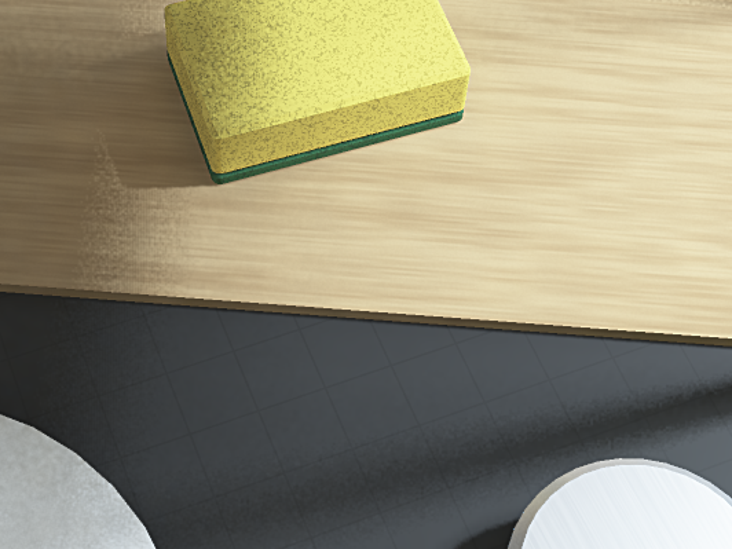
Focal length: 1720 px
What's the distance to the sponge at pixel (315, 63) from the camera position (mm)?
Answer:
Approximately 620 millimetres.
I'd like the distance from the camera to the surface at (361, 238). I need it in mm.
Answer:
The depth is 620 millimetres.
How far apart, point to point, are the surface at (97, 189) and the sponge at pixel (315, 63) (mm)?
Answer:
That's roughly 92 millimetres.
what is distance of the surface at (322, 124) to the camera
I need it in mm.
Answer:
Estimated at 617 millimetres.
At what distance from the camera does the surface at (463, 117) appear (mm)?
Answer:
Roughly 650 millimetres from the viewpoint.
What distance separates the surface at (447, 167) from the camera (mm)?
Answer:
Approximately 638 millimetres.
